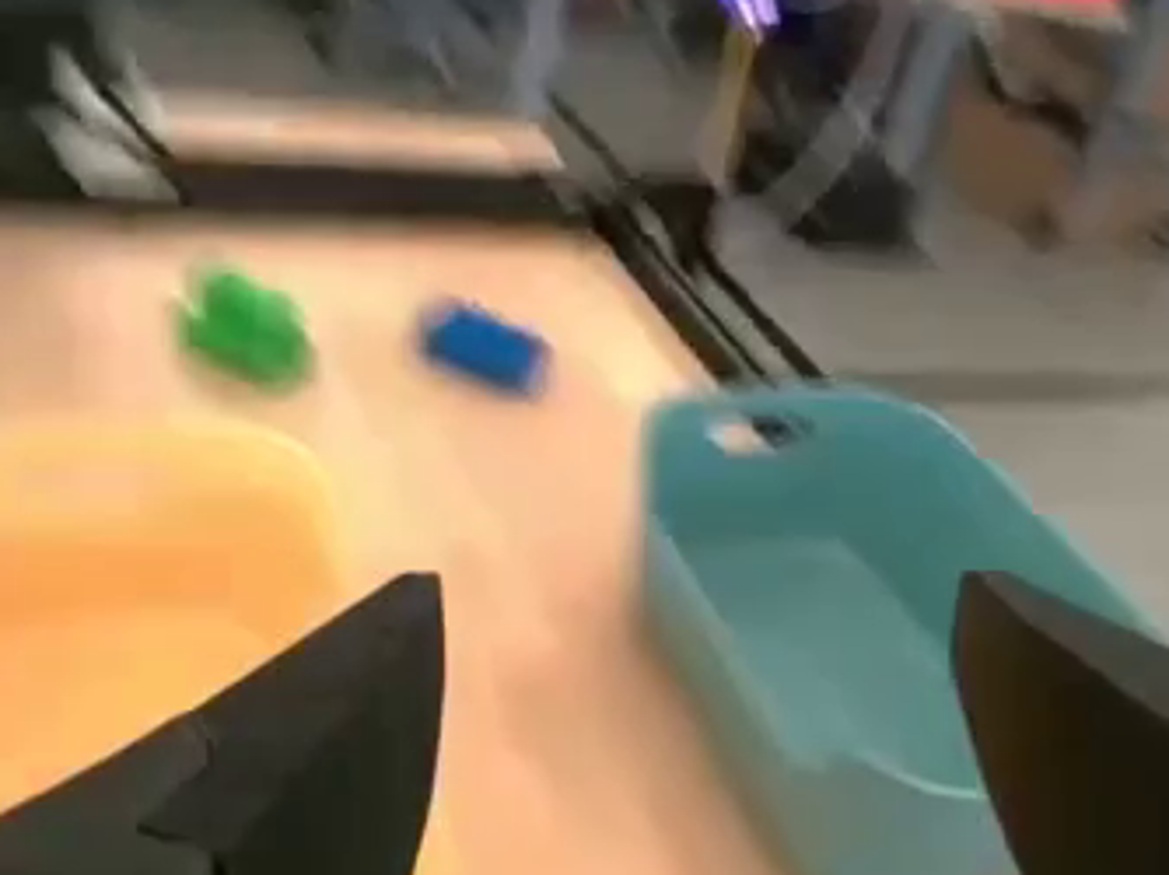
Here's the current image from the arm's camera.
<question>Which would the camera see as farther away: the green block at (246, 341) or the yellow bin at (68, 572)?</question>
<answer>The green block, it's more distant.</answer>
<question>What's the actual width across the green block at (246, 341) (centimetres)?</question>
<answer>About 6.2 centimetres.</answer>
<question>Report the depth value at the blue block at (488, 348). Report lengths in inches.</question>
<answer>22.5 inches from the camera.</answer>
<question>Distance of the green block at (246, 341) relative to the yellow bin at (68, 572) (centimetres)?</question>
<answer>Approximately 17.9 centimetres.</answer>
